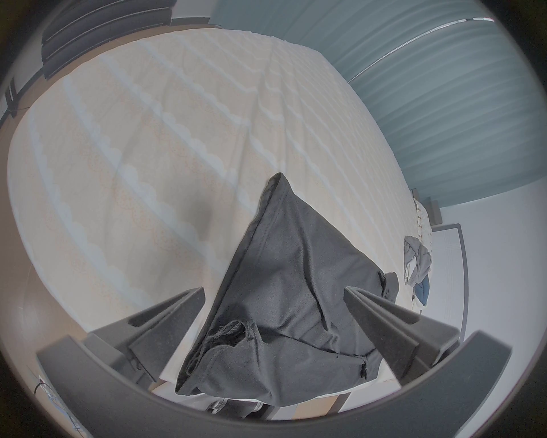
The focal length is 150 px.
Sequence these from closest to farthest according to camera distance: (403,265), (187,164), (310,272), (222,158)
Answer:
(187,164) < (222,158) < (310,272) < (403,265)

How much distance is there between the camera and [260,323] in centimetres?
14.5

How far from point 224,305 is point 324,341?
0.18 metres

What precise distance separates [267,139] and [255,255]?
17.1 cm

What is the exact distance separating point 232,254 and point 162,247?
71 mm

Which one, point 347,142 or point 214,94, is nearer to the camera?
point 214,94

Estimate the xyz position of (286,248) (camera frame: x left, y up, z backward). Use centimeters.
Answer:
(-1.7, -3.7, -18.1)

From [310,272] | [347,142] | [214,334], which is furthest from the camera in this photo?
[347,142]

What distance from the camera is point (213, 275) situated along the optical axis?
13.8cm

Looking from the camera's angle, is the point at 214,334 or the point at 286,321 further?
the point at 286,321

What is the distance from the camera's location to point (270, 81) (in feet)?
0.82

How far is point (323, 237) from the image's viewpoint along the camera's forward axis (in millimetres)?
224

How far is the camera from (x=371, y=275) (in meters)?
0.30

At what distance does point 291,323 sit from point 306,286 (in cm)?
5.2

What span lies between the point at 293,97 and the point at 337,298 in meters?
0.42

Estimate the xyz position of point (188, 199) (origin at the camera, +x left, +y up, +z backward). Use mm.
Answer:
(86, 20, -138)

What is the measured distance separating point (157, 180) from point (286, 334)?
0.23 metres

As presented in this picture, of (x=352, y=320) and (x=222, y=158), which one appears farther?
(x=352, y=320)

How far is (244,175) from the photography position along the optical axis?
0.586 ft

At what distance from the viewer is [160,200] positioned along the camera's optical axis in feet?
0.40

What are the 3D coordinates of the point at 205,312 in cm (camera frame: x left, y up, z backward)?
(6.7, -9.4, -12.4)

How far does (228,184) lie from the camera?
16.4cm

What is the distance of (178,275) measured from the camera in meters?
0.12
